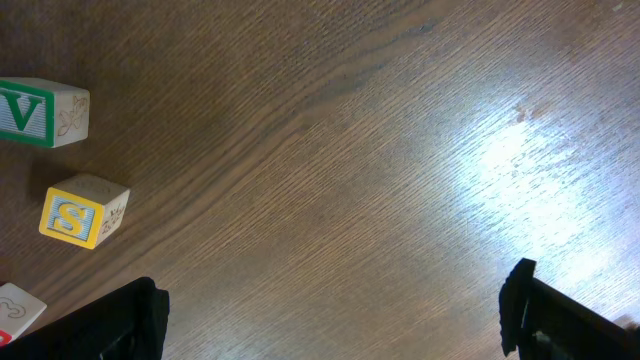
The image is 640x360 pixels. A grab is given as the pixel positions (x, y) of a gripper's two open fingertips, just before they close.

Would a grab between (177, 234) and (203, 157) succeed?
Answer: No

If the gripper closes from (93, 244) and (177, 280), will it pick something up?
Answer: No

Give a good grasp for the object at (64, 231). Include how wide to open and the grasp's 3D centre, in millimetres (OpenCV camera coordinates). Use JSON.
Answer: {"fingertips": [[50, 179], [141, 223]], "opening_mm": 59, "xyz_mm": [-139, 15, 203]}

